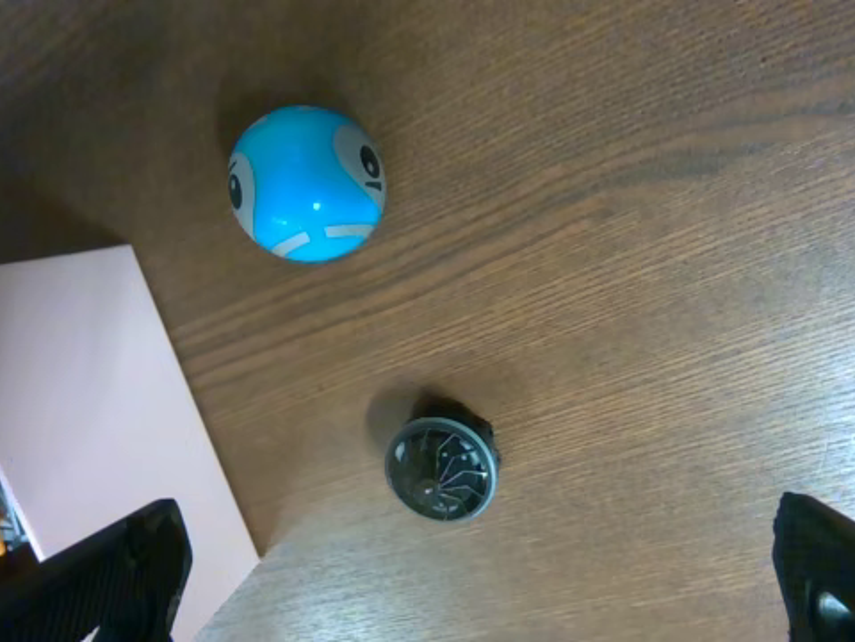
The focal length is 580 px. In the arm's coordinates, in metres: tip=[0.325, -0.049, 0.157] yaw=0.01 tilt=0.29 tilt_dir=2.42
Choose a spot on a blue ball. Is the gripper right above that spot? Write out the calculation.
Blue ball: at (305, 163)
Where the gripper would land: (549, 310)
Error right in the image ≈ -0.084 m
Error up in the image ≈ 0.062 m
Image right, in the arm's axes = (cos(yaw), sin(yaw)) = (cos(0.01), sin(0.01)) = (1.000, 0.010)
Image up, in the arm's axes = (-sin(yaw), cos(yaw)) = (-0.010, 1.000)
Move = error right × image right + error up × image up = -0.084 × (1.000, 0.010) + 0.062 × (-0.010, 1.000) = (-0.085, 0.061) m
Goal = tip + move = (0.325, -0.049) + (-0.085, 0.061) = (0.240, 0.012) m
Length of the move = √((-0.085)² + 0.061²) = 0.105 m
Lined up (within 0.02 m)? 0.105 ≥ 0.02, so no
